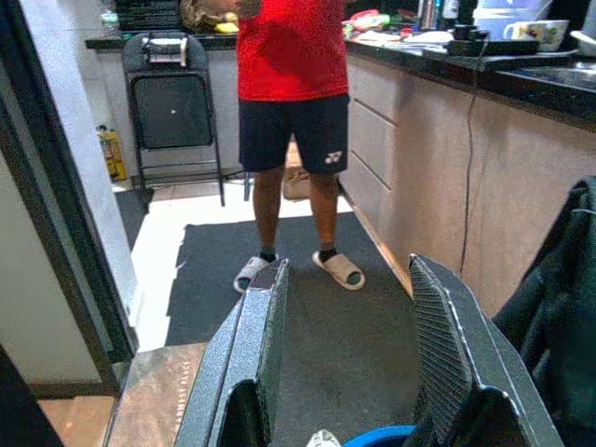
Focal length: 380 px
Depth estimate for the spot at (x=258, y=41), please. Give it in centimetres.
107.4 cm
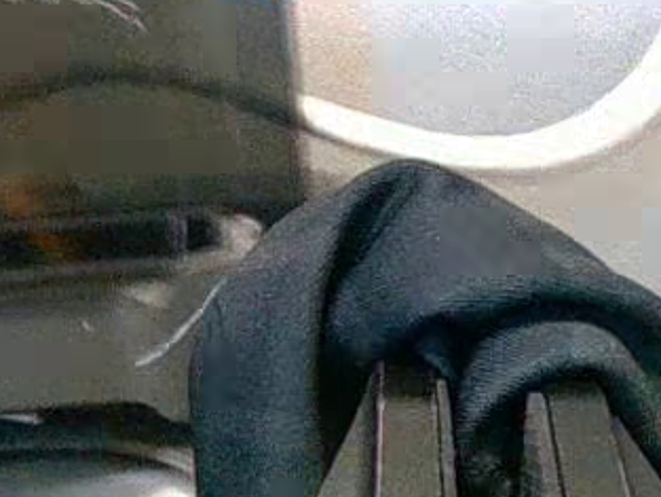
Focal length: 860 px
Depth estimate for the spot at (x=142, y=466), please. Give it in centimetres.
46.3 cm
